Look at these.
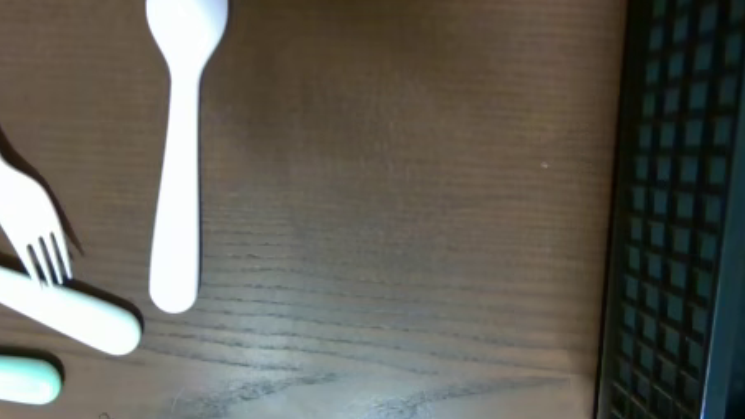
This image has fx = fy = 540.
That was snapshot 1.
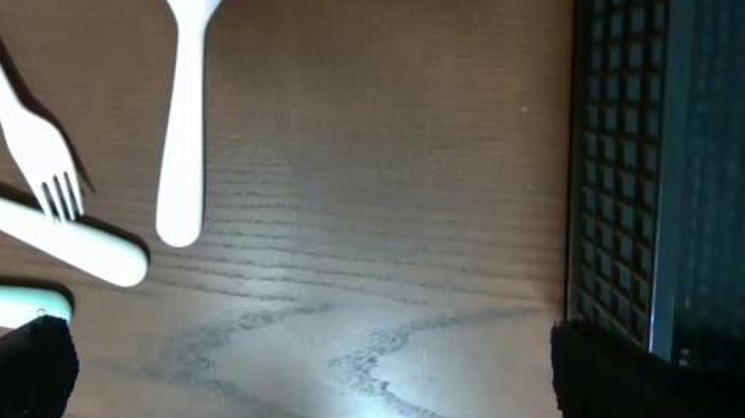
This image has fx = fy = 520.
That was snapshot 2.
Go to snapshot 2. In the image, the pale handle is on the left.
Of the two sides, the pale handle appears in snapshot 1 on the left.
